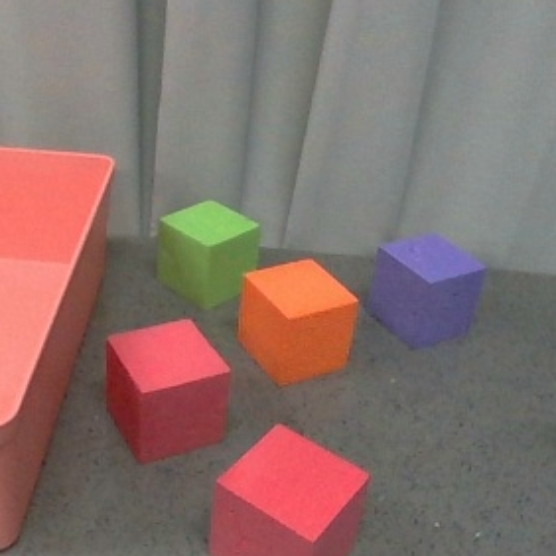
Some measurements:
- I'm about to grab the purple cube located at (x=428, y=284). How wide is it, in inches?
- 3.1 inches
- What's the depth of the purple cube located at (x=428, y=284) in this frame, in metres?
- 0.576 metres
